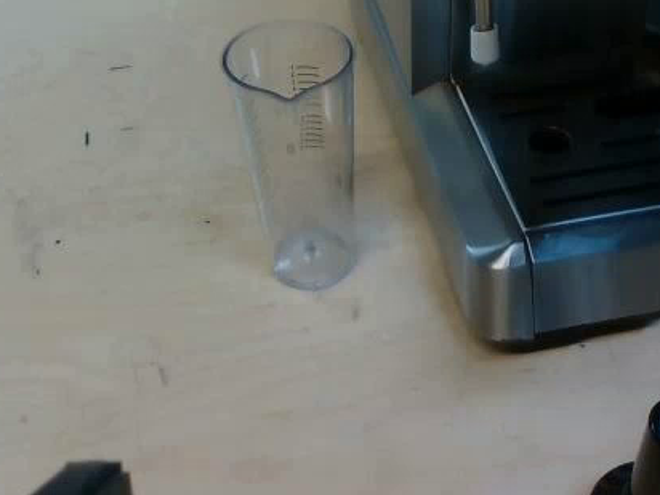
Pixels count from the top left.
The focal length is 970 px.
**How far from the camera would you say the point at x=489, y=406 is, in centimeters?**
around 39.3 centimeters

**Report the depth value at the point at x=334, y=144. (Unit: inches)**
around 15.7 inches

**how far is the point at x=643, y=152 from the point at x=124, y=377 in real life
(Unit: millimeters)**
around 243 millimeters

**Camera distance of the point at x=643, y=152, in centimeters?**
around 41.8 centimeters

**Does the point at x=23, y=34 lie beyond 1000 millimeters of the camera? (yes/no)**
no

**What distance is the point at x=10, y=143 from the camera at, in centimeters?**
around 54.0 centimeters

